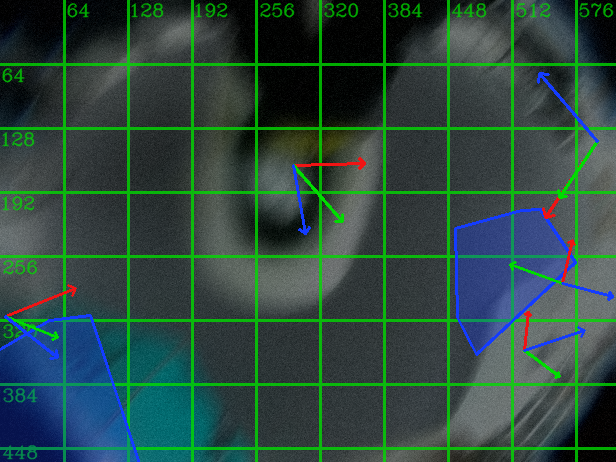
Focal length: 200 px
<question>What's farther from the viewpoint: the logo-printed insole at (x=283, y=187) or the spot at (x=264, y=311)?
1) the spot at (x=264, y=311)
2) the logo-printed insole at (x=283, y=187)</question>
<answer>1)</answer>
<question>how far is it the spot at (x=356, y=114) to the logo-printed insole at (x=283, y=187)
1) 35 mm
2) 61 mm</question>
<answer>2)</answer>
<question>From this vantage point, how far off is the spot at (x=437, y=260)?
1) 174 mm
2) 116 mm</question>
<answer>1)</answer>
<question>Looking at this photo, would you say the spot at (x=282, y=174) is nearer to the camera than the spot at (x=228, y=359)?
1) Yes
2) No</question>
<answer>1)</answer>
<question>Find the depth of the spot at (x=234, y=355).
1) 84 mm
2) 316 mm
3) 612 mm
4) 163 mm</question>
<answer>4)</answer>
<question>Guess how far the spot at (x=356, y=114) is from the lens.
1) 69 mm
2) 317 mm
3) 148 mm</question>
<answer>1)</answer>
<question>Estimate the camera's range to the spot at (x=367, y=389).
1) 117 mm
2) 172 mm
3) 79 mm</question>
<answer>2)</answer>
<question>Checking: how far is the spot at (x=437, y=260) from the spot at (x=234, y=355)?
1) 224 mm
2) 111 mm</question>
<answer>1)</answer>
